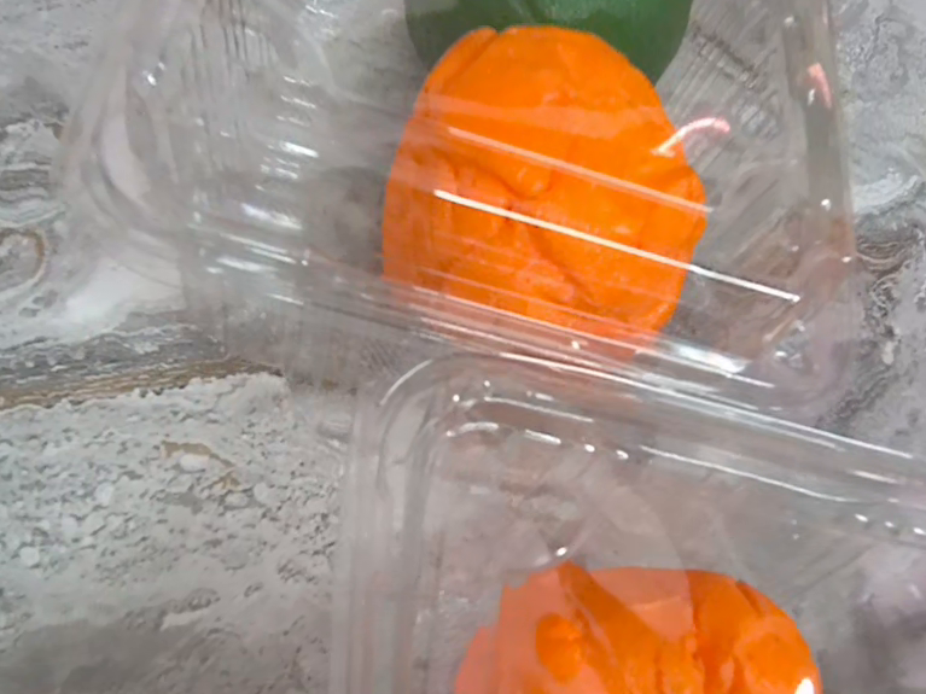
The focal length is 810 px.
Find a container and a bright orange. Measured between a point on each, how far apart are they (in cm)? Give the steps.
Container: pixel (256, 80), depth ≈ 20.4 cm
Bright orange: pixel (546, 191), depth ≈ 14.8 cm
Difference in the image plane ≈ 8.2 cm
Depth difference = 20.4 - 14.8 = 5.6 cm
Distance = sqrt(difference in the image plane^2 + depth difference^2) = sqrt(8.2^2 + 5.6^2) = 9.9 cm
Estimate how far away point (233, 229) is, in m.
0.186
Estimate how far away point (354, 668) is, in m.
0.158
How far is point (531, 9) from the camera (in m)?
0.173
